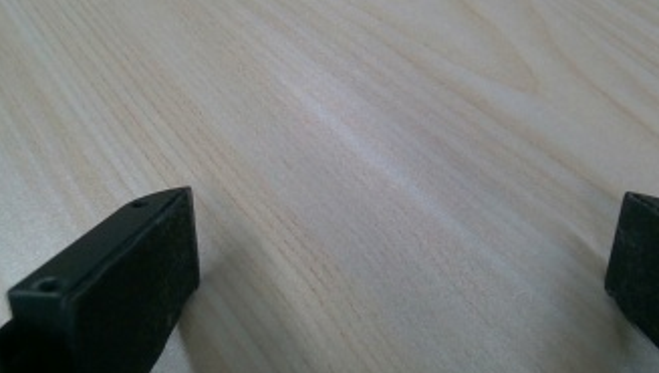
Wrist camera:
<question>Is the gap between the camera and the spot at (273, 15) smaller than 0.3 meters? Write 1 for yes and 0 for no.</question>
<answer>1</answer>
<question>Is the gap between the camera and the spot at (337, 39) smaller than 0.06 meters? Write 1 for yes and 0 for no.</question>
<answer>0</answer>
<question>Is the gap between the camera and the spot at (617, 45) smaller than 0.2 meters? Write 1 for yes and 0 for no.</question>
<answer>1</answer>
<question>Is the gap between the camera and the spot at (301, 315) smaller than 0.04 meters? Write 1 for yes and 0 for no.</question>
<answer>0</answer>
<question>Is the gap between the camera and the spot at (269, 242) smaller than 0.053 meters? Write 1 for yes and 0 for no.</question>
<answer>0</answer>
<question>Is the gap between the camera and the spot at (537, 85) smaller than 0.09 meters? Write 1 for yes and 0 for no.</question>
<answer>0</answer>
